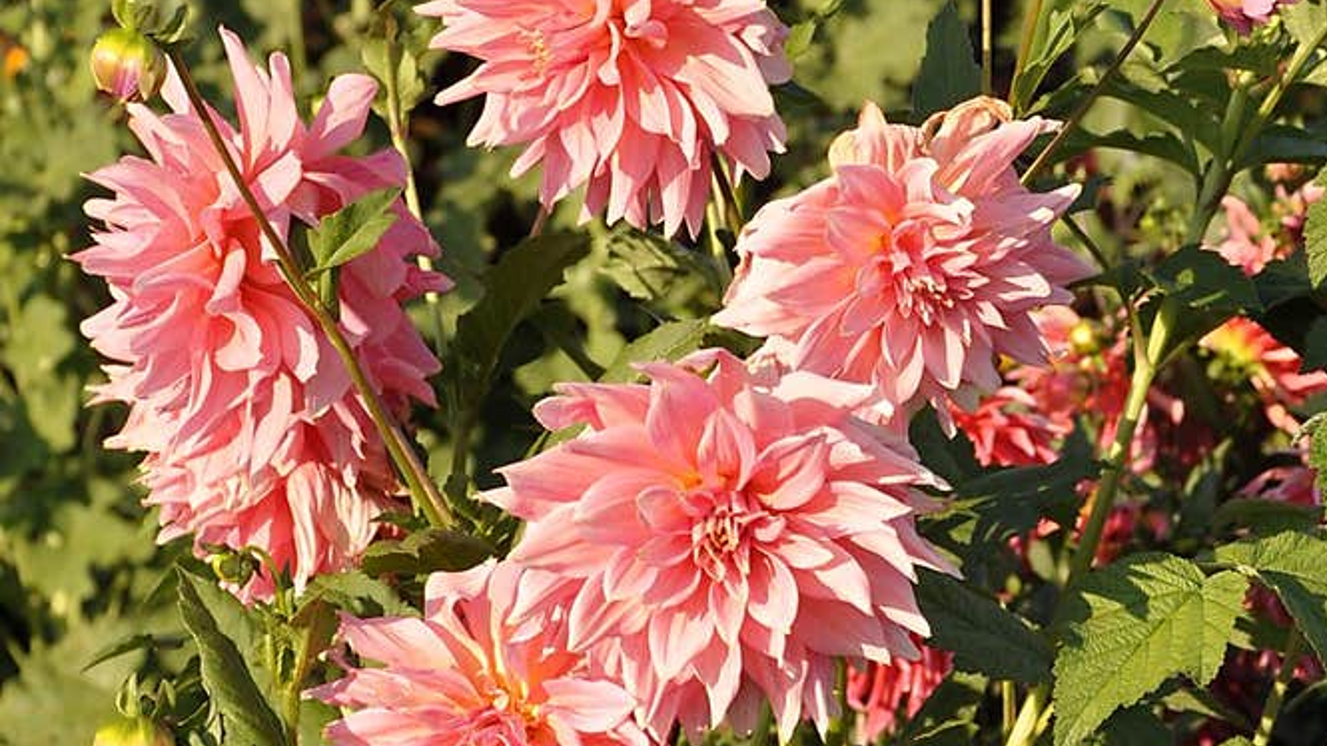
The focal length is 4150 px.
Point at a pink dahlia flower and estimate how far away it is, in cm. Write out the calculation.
Position in the image: (248, 332)
Opposite edges: (226, 30), (282, 571)
Span in pixels = √((282 − 226)² + (571 − 30)²) = 544 px
Actual span ≈ 19.5 cm
Distance = focal length × actual span ÷ span in pixels = 4150 × 19.5 ÷ 544 = 148.8 cm
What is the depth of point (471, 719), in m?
1.411
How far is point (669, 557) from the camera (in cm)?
135.5
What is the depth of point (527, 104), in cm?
148.0
